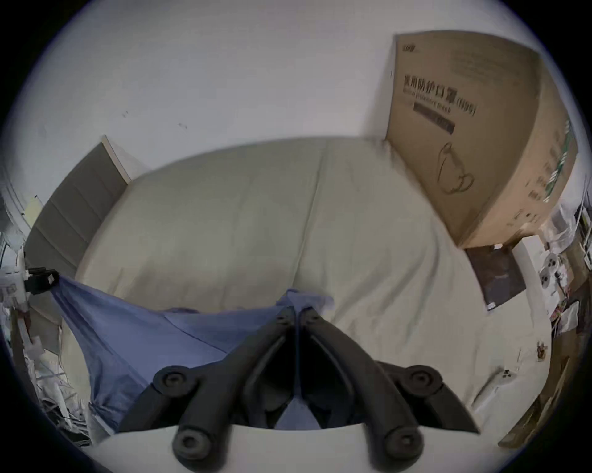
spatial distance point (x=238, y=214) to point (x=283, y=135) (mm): 478
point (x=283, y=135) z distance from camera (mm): 682
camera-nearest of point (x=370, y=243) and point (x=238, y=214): point (x=370, y=243)
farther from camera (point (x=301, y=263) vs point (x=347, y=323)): point (x=301, y=263)
